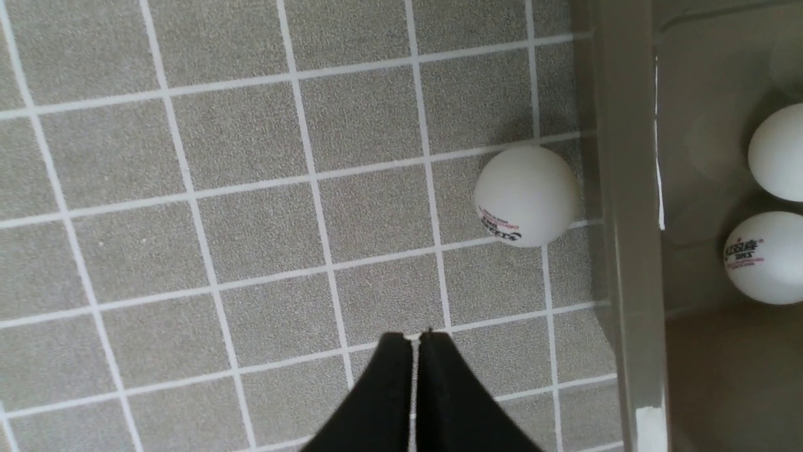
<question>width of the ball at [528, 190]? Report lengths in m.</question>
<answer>0.038 m</answer>
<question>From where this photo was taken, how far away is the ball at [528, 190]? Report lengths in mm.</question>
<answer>206 mm</answer>
